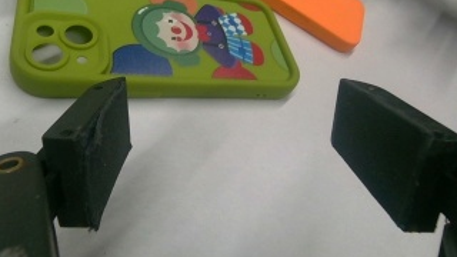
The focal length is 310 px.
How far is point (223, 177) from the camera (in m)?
0.146
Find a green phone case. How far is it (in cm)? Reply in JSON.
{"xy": [192, 40], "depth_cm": 17.3}
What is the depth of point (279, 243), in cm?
13.8
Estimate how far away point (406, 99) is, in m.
0.234
